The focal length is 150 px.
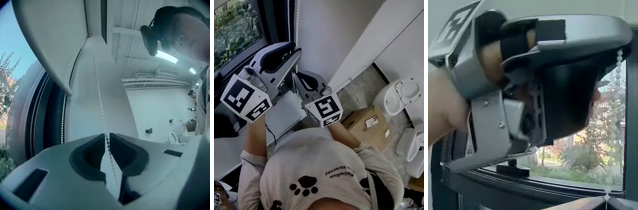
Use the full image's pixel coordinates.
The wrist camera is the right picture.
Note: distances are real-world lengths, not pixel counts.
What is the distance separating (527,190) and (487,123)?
0.263 metres

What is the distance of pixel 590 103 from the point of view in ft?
0.427

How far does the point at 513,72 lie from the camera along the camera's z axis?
0.129 m

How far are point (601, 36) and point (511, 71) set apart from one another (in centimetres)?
7.4

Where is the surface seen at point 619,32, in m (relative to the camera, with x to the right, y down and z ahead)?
(0.061, -0.060, 0.100)

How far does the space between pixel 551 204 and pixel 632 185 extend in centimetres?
17.5

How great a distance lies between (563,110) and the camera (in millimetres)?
141

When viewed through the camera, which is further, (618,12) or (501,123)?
(618,12)

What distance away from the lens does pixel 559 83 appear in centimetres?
13.7

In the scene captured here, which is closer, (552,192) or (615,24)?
(615,24)

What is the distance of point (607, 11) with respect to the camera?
0.281m

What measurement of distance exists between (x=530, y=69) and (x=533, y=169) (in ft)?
1.110

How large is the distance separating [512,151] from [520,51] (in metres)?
0.073

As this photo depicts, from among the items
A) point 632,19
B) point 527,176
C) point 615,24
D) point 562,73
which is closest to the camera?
point 615,24

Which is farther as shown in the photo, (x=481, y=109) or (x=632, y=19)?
(x=632, y=19)

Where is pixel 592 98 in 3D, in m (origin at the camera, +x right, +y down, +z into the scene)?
(0.051, -0.007, 0.128)

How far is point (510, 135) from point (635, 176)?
0.725 ft

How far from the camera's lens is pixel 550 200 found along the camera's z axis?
0.282 meters

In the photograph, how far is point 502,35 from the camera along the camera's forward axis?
129 millimetres

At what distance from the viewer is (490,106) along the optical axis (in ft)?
0.395

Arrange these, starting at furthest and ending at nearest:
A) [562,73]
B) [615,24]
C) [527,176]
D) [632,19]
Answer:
[527,176] → [632,19] → [562,73] → [615,24]

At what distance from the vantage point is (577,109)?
5.37 inches

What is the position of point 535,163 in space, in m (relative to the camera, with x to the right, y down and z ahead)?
(-0.002, 0.154, 0.401)
